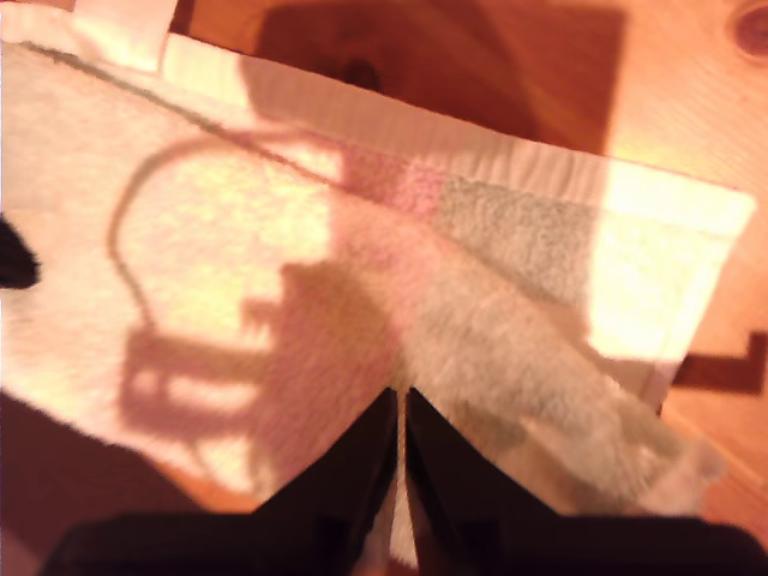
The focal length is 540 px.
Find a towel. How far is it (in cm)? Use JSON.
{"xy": [249, 275], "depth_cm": 17.1}
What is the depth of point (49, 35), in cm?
17.4
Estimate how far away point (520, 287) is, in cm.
15.6
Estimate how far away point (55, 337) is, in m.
0.192
